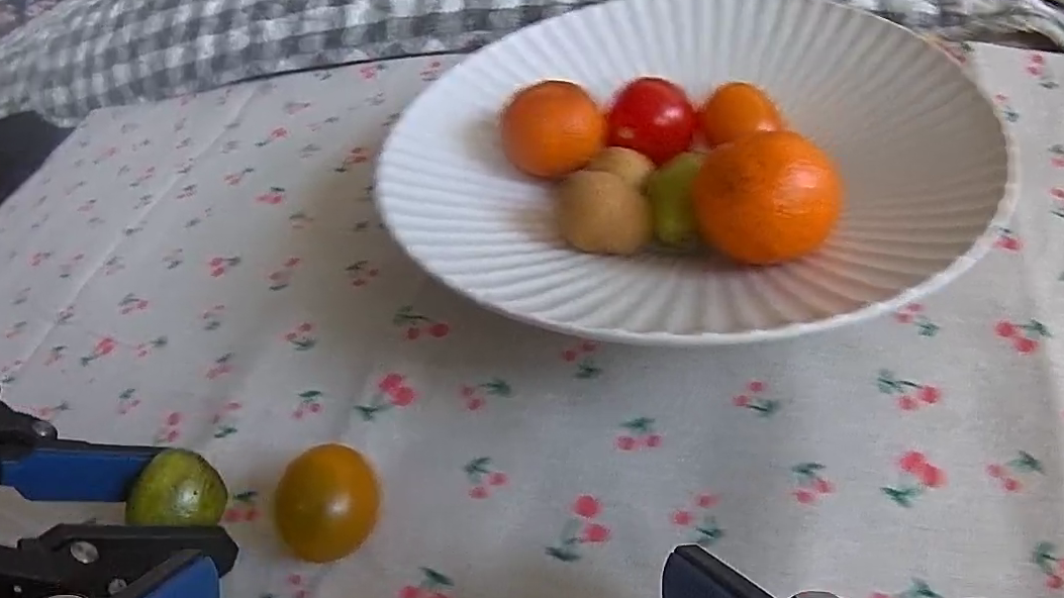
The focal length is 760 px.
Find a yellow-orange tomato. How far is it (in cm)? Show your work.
Location: (328, 496)
Opposite edges: (279, 534), (374, 472)
Apparent size = √((374 - 279)² + (534 - 472)²) = 113 px
Physical size ≈ 3.0 cm
Depth = focal length · physical size / apparent size = 760 · 3.0 / 113 = 20.2 cm
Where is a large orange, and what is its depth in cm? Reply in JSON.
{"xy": [766, 195], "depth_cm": 18.4}
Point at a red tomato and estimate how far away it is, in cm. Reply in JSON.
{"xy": [654, 117], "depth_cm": 24.2}
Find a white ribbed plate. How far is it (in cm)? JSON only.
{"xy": [917, 140], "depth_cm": 20.6}
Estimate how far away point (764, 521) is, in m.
0.17
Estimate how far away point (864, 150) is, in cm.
22.2
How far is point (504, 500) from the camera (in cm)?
19.6
